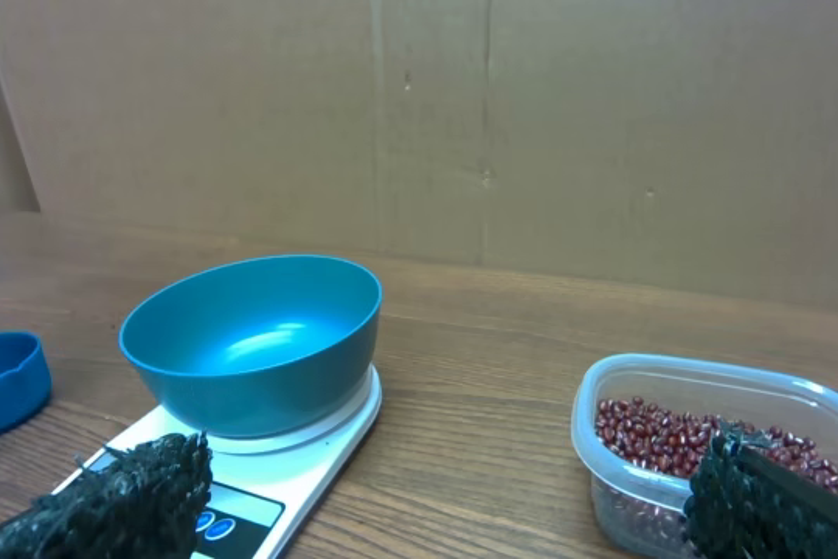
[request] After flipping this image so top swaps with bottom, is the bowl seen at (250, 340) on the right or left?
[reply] Left.
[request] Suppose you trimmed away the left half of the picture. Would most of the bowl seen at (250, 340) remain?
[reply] No.
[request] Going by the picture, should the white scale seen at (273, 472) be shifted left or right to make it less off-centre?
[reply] Right.
